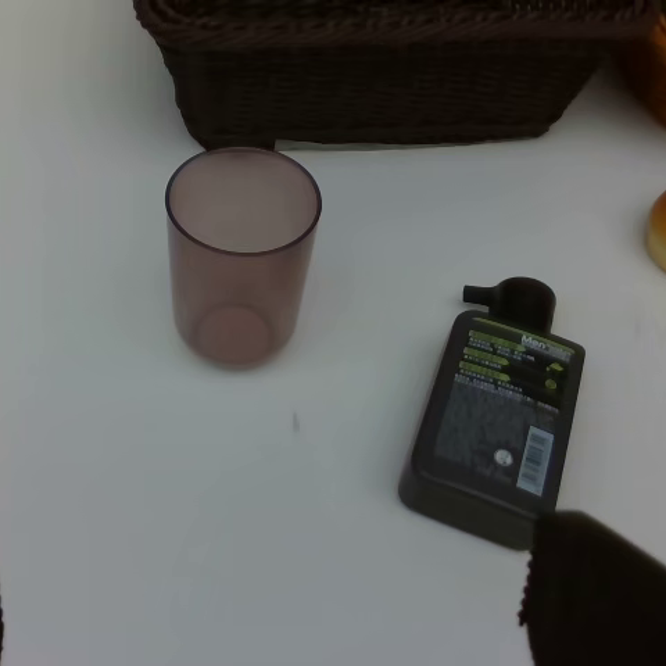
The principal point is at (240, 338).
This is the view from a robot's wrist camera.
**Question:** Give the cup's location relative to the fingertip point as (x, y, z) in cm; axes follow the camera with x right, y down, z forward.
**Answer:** (-0.2, -9.5, 29.0)

